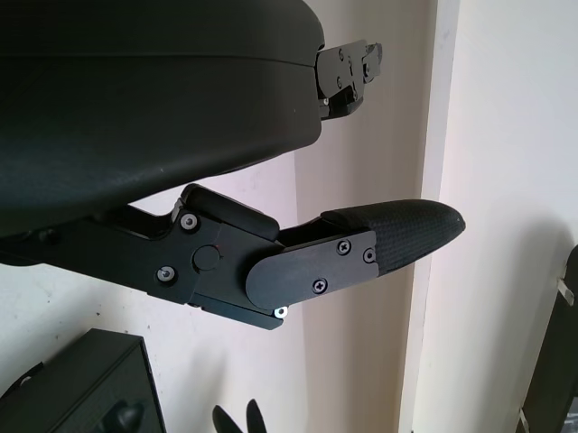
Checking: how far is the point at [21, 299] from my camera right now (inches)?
5.3 inches

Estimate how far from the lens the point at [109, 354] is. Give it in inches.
5.8 inches

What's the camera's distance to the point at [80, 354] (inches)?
5.8 inches

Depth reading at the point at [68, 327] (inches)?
6.1 inches

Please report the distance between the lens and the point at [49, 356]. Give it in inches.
5.8 inches

